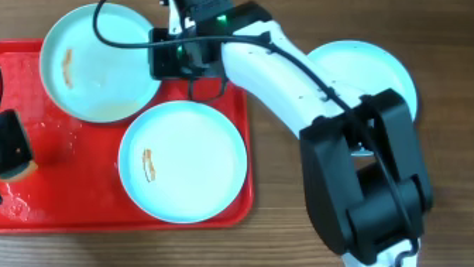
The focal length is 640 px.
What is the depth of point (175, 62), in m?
0.852
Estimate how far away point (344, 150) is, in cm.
53.2
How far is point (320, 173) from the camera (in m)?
0.537
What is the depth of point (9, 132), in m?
0.748
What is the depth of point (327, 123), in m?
0.539
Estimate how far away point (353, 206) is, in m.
0.551
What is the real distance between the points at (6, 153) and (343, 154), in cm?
39.2
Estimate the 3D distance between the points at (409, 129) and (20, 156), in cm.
42.6
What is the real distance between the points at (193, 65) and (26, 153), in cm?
24.0
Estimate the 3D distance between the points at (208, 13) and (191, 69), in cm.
10.7
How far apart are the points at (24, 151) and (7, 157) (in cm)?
2.1
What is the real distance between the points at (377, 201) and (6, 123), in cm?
42.1
